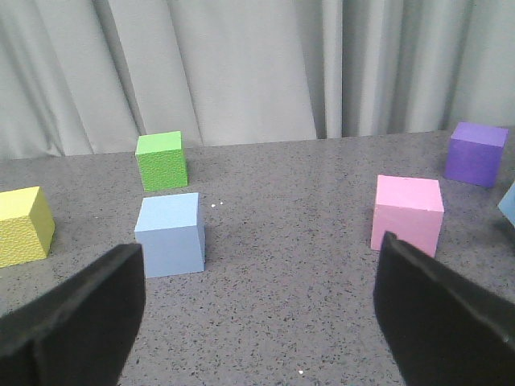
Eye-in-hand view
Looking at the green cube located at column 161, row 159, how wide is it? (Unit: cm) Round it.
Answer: 6 centimeters
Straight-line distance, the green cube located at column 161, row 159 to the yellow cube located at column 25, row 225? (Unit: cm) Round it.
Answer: 18 centimeters
